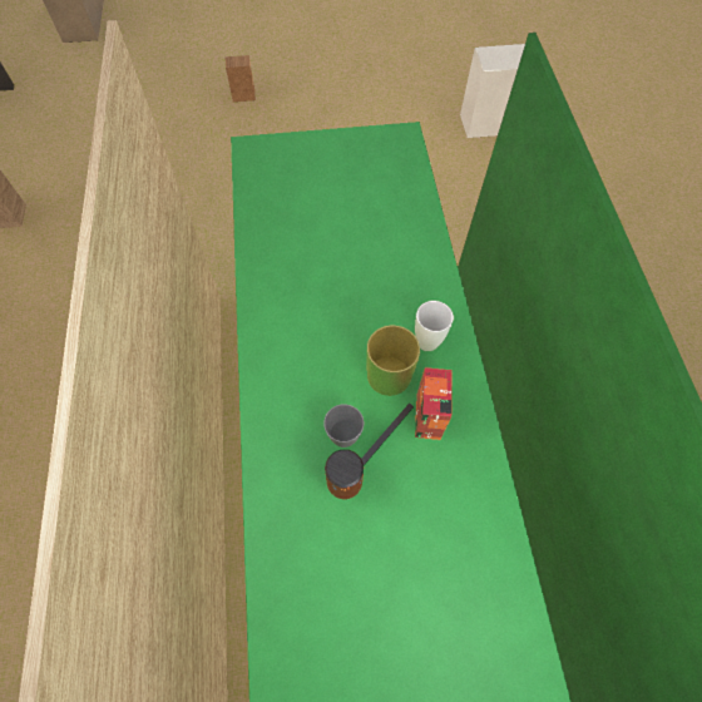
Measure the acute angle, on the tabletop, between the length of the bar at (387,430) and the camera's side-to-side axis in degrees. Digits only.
50
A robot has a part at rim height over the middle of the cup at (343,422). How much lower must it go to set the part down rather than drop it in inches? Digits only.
2.5
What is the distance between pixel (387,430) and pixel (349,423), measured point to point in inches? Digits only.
3.4
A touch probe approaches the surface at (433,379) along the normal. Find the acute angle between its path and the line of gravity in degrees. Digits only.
0
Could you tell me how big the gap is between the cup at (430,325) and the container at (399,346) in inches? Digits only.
1.4
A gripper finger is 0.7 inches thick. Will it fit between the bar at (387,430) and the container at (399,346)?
Yes
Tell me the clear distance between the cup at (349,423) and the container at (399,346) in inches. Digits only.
3.1
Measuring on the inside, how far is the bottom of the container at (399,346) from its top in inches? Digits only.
5.2
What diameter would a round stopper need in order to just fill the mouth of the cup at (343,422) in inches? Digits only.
3.1
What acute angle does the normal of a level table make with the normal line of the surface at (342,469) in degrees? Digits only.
0
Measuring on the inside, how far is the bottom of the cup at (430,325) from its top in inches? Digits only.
4.3
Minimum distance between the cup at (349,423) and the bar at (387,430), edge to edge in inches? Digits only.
1.2
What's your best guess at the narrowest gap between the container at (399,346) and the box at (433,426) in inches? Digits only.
0.9
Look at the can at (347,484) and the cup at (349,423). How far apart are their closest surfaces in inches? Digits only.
1.0
